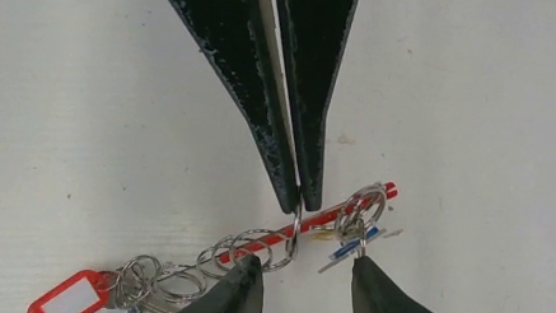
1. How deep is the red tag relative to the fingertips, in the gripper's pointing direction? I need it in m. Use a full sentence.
Along the gripper's pointing direction, the red tag lies ahead of the fingertips by 0.051 metres.
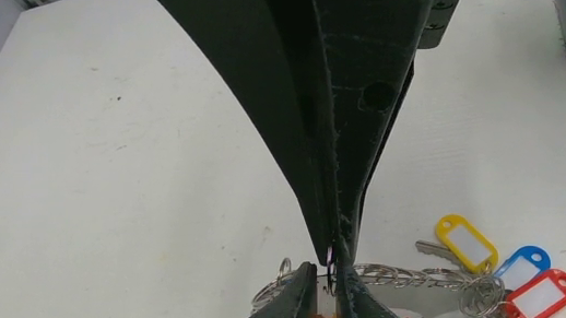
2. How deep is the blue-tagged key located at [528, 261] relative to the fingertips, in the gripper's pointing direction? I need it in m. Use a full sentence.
Along the gripper's pointing direction, the blue-tagged key located at [528, 261] lies ahead of the fingertips by 0.070 metres.
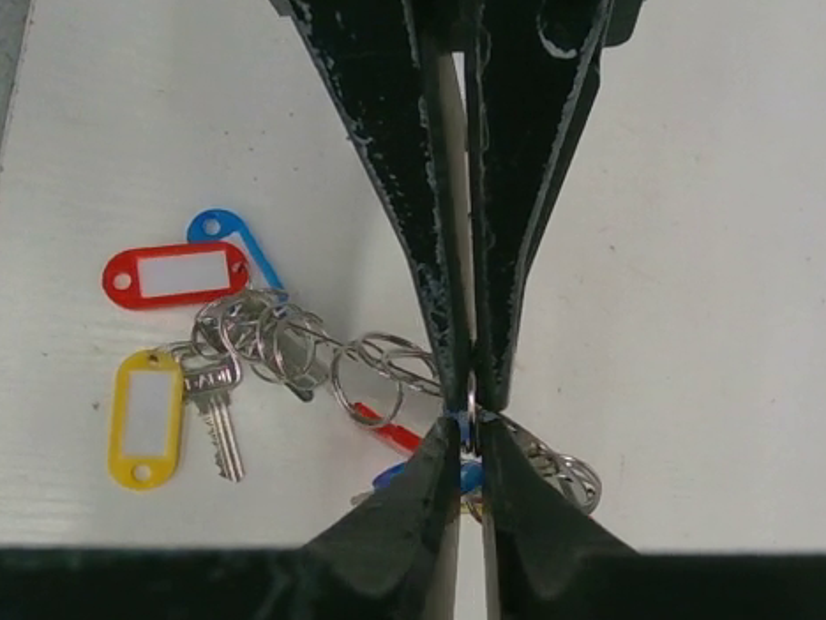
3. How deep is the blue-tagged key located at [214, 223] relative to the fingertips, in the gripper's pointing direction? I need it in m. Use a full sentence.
Along the gripper's pointing direction, the blue-tagged key located at [214, 223] lies ahead of the fingertips by 0.118 metres.
